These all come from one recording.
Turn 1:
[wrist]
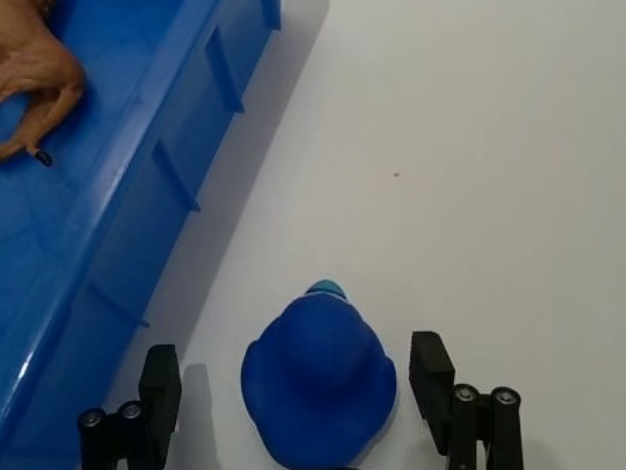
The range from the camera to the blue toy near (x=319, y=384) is 15 centimeters.
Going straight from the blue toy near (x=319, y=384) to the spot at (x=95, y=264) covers 7 centimeters.
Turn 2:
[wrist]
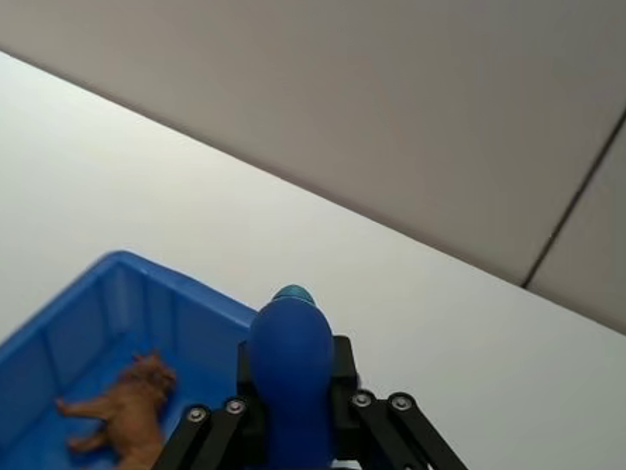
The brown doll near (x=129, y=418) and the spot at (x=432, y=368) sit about 22 centimeters from each other.
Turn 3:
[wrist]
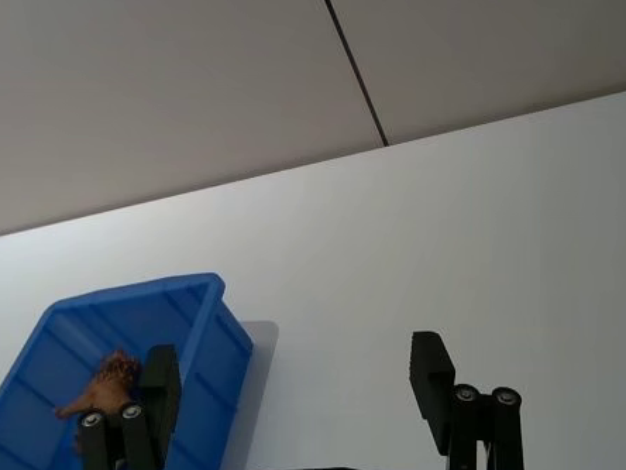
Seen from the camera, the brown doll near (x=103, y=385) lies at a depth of 42 centimeters.
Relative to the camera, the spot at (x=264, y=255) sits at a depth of 52 centimeters.
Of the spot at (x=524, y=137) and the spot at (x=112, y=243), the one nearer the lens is the spot at (x=524, y=137).
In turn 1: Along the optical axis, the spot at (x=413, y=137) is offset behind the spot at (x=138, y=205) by 6 centimeters.
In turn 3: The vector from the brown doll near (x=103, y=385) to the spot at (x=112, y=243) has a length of 26 centimeters.
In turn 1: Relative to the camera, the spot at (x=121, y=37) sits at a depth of 24 centimeters.
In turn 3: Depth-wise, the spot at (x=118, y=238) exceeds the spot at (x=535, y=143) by 16 centimeters.
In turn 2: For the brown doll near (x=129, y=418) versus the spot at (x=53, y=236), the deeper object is the spot at (x=53, y=236).
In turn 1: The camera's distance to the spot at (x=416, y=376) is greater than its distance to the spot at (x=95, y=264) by 3 centimeters.
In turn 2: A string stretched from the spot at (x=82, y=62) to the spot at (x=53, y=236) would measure 26 centimeters.
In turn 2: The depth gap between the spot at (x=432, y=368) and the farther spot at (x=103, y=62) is 18 centimeters.
